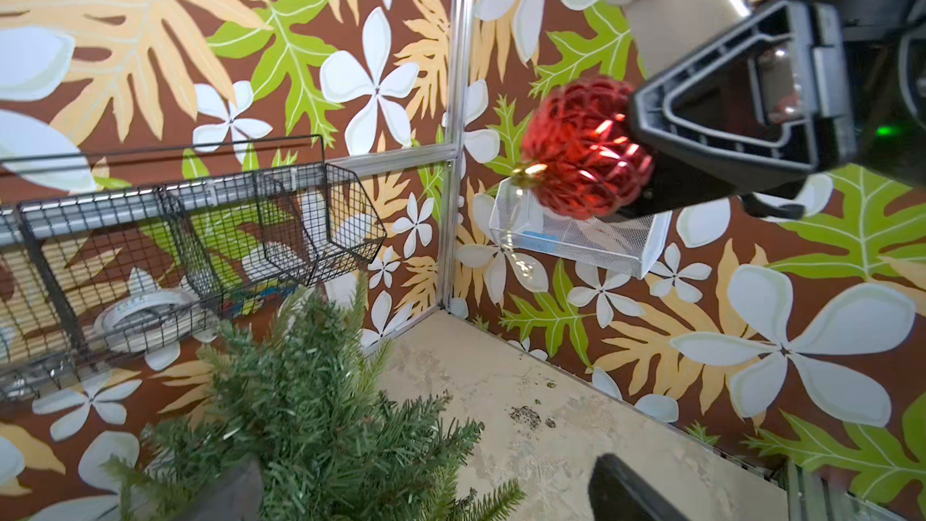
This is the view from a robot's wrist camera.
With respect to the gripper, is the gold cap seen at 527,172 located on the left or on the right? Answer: Right.
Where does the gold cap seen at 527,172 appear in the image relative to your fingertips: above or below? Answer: Above.
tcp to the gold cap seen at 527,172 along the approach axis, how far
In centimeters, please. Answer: 8.5 centimeters.
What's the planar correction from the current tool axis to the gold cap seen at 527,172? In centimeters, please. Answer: 4.1 centimeters to the right, 5.9 centimeters up.
